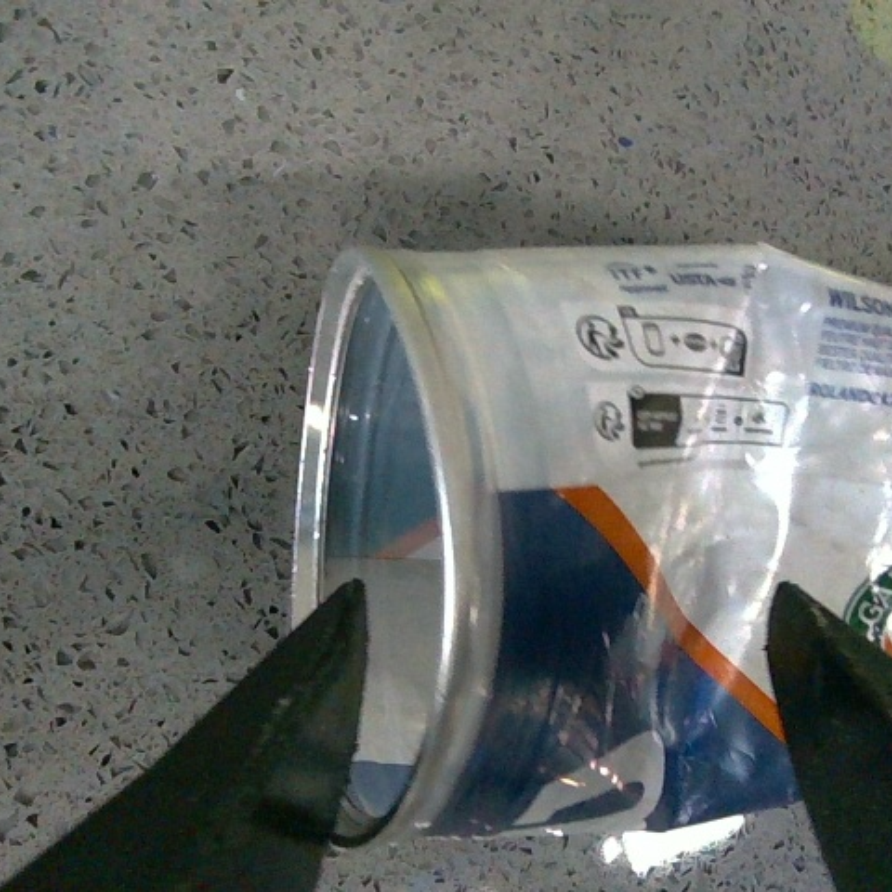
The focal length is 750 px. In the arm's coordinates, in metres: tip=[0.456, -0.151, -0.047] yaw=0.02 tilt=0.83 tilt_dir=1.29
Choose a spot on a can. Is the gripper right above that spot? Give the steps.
Can: pixel (575, 454)
Going straight down, the gripper lands at: (558, 613)
Offset right in the image ≈ -0.003 m
Offset up in the image ≈ 0.019 m
Image right, in the arm's axes = (cos(yaw), sin(yaw)) = (cos(0.02), sin(0.02)) = (1.000, 0.020)
Image up, in the arm's axes = (-sin(yaw), cos(yaw)) = (-0.020, 1.000)
Move = offset right × image right + offset up × image up = -0.003 × (1.000, 0.020) + 0.019 × (-0.020, 1.000) = (-0.003, 0.019) m
New position = tip + move = (0.456, -0.151) + (-0.003, 0.019) = (0.453, -0.132) m
Length of the move = √((-0.003)² + 0.019²) = 0.019 m
Lined up (within 0.02 m)? 0.019 < 0.02, so yes
